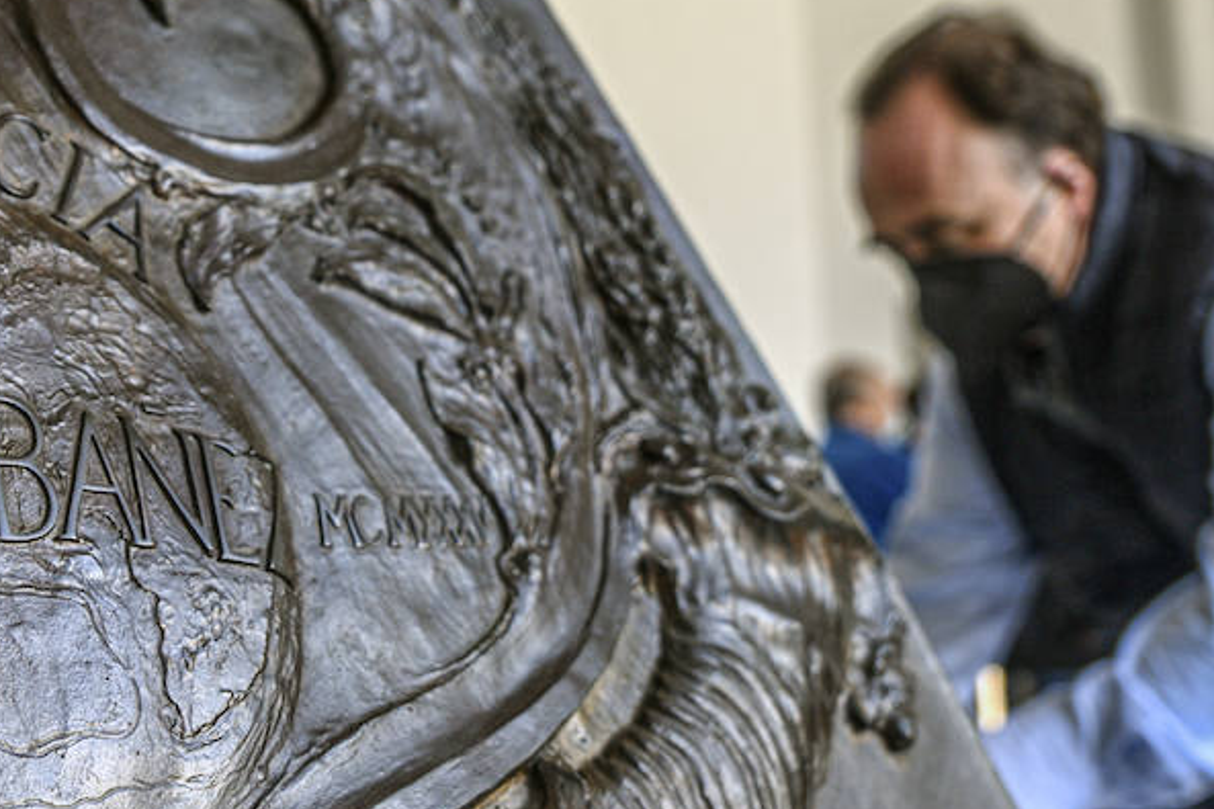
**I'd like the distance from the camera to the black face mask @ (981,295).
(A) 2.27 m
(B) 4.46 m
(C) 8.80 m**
A

